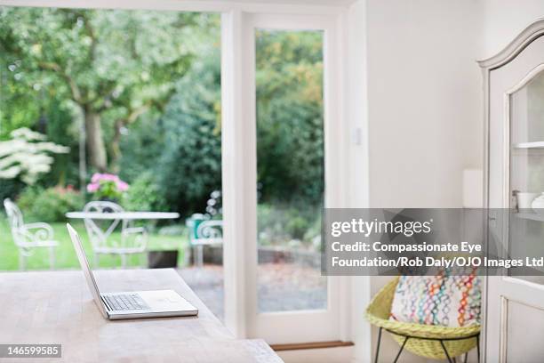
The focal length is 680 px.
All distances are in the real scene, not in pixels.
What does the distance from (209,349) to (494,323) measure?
2041mm

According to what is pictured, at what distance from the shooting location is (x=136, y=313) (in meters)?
1.97

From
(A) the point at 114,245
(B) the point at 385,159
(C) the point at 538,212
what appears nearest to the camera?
(C) the point at 538,212

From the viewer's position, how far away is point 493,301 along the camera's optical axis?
329 centimetres

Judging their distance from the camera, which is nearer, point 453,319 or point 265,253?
point 453,319

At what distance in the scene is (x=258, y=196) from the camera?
435 centimetres

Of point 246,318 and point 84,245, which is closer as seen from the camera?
point 246,318

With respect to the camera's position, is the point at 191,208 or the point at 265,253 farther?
the point at 191,208

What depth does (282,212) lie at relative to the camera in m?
4.44

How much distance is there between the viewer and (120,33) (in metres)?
7.18

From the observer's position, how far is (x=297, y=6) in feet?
13.7

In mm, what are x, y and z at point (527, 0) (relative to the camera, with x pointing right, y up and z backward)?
(1337, 947, -3574)

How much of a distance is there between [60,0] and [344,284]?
94.5 inches

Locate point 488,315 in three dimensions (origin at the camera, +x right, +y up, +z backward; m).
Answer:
(1.05, -0.65, -3.31)

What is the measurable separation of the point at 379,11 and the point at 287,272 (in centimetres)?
172

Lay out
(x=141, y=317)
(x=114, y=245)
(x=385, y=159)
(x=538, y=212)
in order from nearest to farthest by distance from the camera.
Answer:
1. (x=141, y=317)
2. (x=538, y=212)
3. (x=385, y=159)
4. (x=114, y=245)

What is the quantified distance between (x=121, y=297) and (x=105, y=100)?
5653 millimetres

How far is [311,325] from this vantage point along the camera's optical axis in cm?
435

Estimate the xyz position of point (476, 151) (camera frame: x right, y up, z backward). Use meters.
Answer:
(1.24, 0.18, -4.14)

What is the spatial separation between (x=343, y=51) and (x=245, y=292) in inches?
63.7

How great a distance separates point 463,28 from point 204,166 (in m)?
3.95

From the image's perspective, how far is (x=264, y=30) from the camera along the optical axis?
14.0 feet

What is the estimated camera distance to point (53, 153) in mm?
7570
